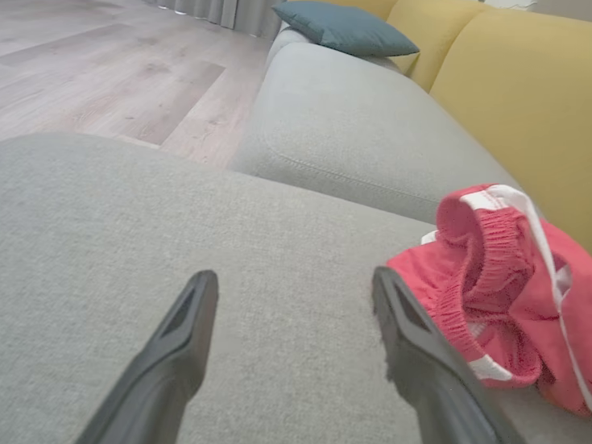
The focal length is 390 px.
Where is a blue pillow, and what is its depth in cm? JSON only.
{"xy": [345, 28], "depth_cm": 151.1}
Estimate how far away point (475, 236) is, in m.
0.243
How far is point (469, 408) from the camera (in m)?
0.064
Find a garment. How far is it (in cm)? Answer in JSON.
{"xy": [550, 325], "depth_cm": 22.6}
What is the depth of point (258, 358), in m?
0.221
